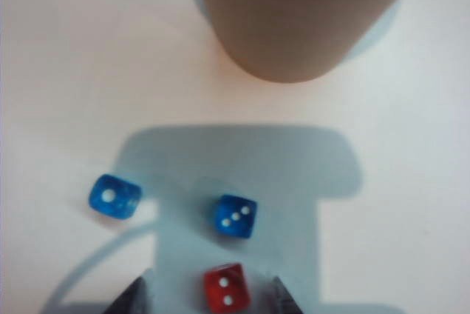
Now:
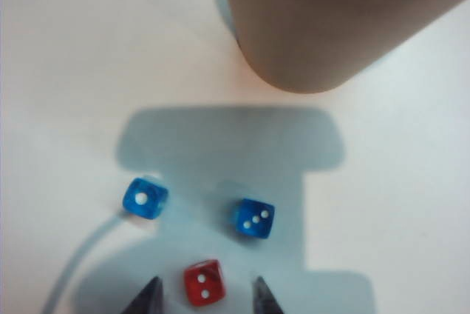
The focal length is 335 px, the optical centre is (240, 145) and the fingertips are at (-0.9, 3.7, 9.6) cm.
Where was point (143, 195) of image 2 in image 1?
[111, 192]
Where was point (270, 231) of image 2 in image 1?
[252, 229]
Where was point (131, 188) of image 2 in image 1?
[98, 185]
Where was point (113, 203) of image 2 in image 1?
[78, 202]
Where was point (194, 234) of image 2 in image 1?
[169, 234]
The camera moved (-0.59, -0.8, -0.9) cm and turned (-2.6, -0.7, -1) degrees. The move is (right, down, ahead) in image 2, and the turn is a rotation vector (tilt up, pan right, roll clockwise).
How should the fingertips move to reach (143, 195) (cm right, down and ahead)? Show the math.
In image 1: (111, 192)
Lens distortion: small
Corrected for the turn = (111, 192) rotated by (2.6, 0.7, 1) degrees = (116, 174)
Parallax in x = 116 - 143 = -27 px
Pixels from centre = 116 - 240 = -124 px
Depth = (focal length · move right - pixels from centre · move ahead) / parallax = (335 · (-0.59) - (-124) · (-0.9)) / (-27) = (-197.65 - 111.6) / (-27) = -309.25 / (-27) = 11.5 cm
Right of the camera = (x - centre x) · depth / focal length = (143 - 240) · 11.5 / 335 = -3.3 cm
Down from the camera = (y - centre y) · depth / focal length = (195 - 145) · 11.5 / 335 = 1.7 cm
Offset = (right, down, depth) - fingertips = (-3.3, 1.7, 11.5) - (-0.9, 3.7, 9.6) = (-2.4, -2.0, 1.9) cm
Between the fingers? no
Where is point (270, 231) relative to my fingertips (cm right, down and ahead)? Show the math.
In image 1: (252, 229)
Lens distortion: small
Corrected for the turn = (252, 229) rotated by (2.6, 0.7, 1) degrees = (255, 213)
Parallax in y = 213 - 231 = -18 px
Pixels from centre = 213 - 145 = 68 px
Depth = (focal length · move down - pixels from centre · move ahead) / parallax = (335 · (-0.8) - 68 · (-0.9)) / (-18) = (-268 - (-61.2)) / (-18) = -206.8 / (-18) = 11.5 cm
Right of the camera = (x - centre x) · depth / focal length = (270 - 240) · 11.5 / 335 = 1.0 cm
Down from the camera = (y - centre y) · depth / focal length = (231 - 145) · 11.5 / 335 = 3.0 cm
Offset = (right, down, depth) - fingertips = (1.0, 3.0, 11.5) - (-0.9, 3.7, 9.6) = (1.9, -0.7, 1.9) cm
Between the fingers? no
